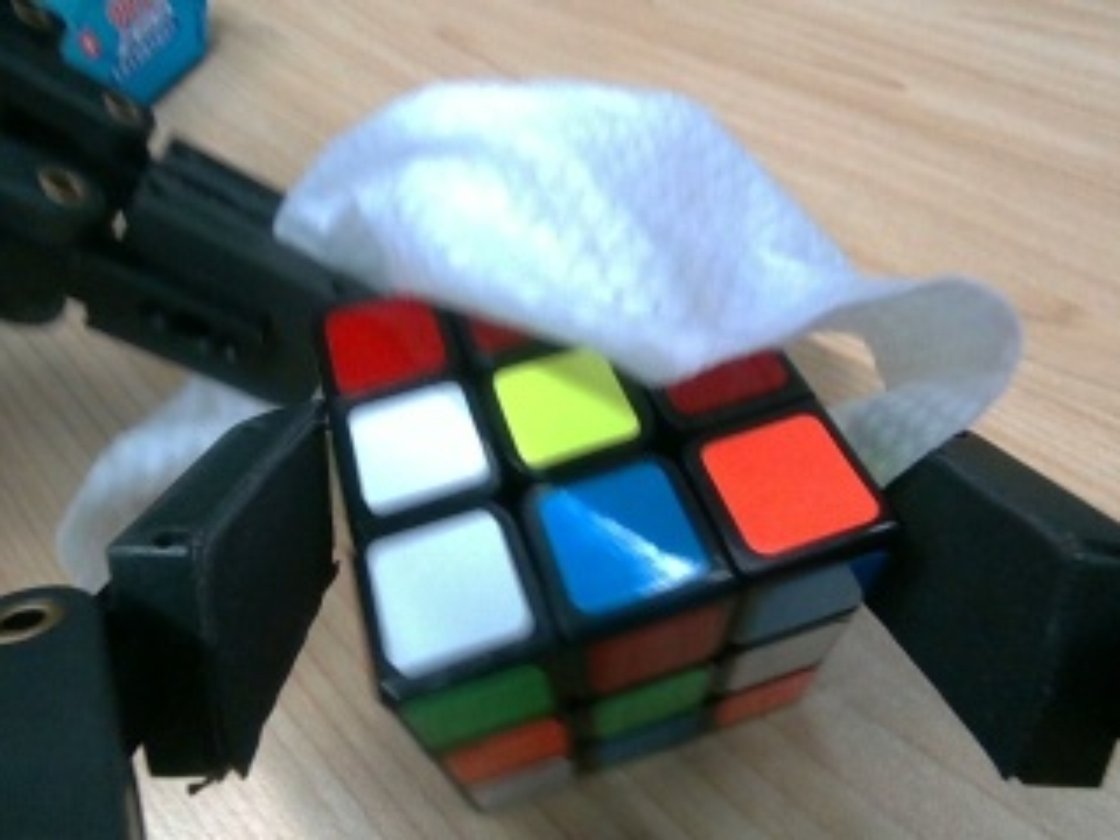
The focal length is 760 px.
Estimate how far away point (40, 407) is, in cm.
17.8
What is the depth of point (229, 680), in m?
0.067
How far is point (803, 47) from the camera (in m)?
0.239
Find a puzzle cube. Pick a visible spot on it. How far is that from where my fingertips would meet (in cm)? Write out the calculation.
Where the fingertips would meet: at (573, 463), depth ≈ 11.2 cm
Puzzle cube: at (614, 533), depth ≈ 7.0 cm
Forward = object depth - fingertip depth = 7.0 - 11.2 = -4.2 cm
Right of the fingertips ≈ 0.0 cm
Down from the fingertips ≈ 0.4 cm
Total distance = sqrt(forward^2 + right^2 + down^2) = sqrt((-4.2)^2 + 0.0^2 + 0.4^2) = 4.2 cm
